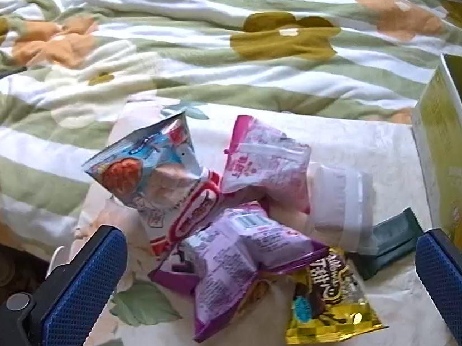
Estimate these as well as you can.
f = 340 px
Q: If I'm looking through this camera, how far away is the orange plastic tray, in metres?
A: This photo doesn't show any orange plastic tray.
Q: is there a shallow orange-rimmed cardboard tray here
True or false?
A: false
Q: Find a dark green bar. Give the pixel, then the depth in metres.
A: (388, 243), 0.340 m
